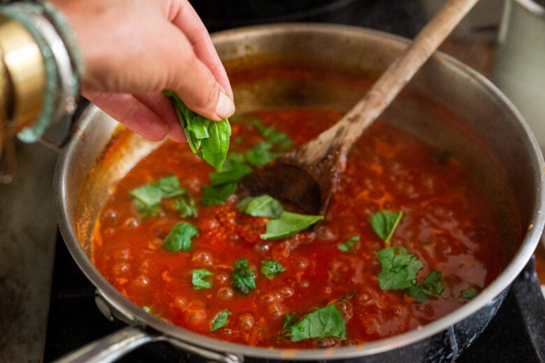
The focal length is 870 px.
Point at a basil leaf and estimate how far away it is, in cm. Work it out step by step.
Position in the image: (202, 132)
Edge pixels: (165, 89), (224, 160)
Span in the image = √((224 − 165)² + (160 − 89)²) = 92 px
Actual span ≈ 4.7 cm
Depth = focal length × actual span / span in the image = 870 × 4.7 / 92 = 44.4 cm
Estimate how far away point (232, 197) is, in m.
0.520
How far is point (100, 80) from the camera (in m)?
0.363
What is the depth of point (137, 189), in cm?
52.7
